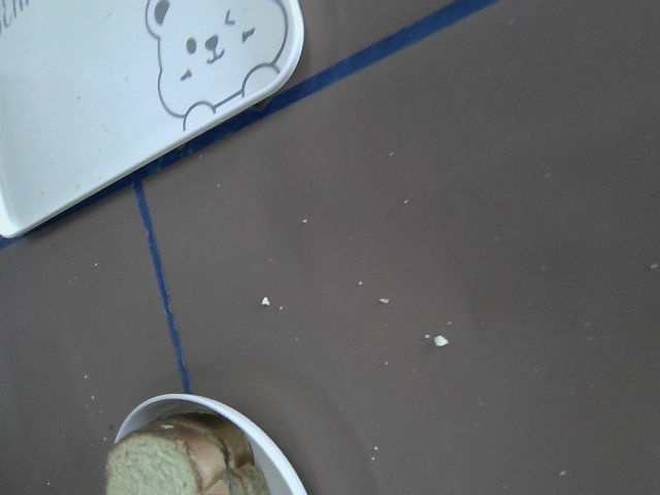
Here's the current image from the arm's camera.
Q1. Nearer to camera: pixel [22, 240], or pixel [628, 79]?
A1. pixel [628, 79]

Q2. Nearer to camera: pixel [309, 246], or pixel [470, 360]?
A2. pixel [470, 360]

Q3. Nearer to camera: pixel [27, 81], or pixel [509, 157]?
A3. pixel [509, 157]

Q4. Compute the depth of pixel [509, 448] in camera coordinates.
A4. 0.250m

Q5. I'd like to know the distance between pixel [27, 81] and pixel [509, 448].
A5. 0.483m

Q6. How far is pixel [470, 360] to pixel [22, 240]?
A6. 0.436m

